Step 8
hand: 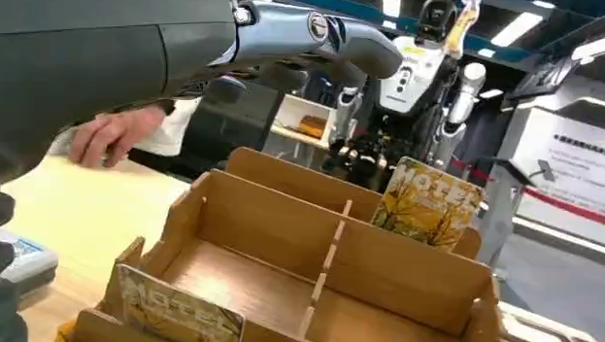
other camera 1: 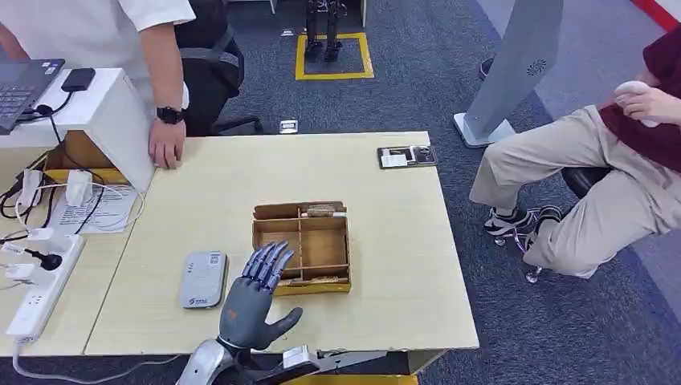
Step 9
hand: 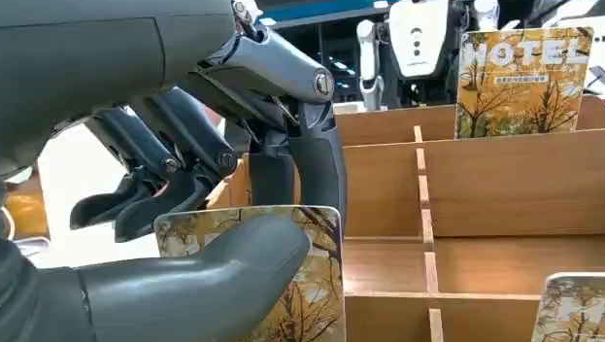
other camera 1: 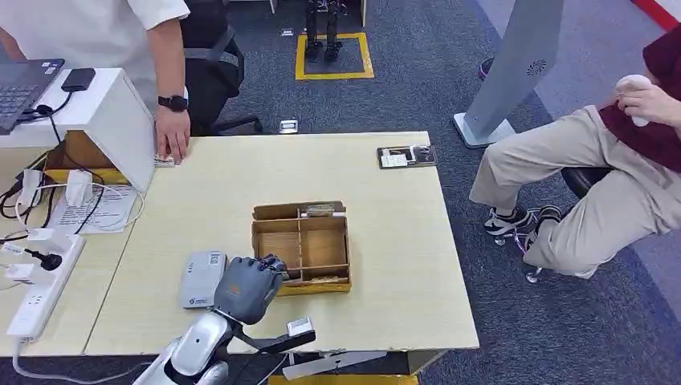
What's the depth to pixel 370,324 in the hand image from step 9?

Pixel 370,324 in the hand image from step 9 sits about 13.5 centimeters away.

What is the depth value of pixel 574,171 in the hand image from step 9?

About 20.1 centimeters.

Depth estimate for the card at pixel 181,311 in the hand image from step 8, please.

16.1 centimeters.

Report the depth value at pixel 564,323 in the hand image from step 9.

I'd estimate 8.8 centimeters.

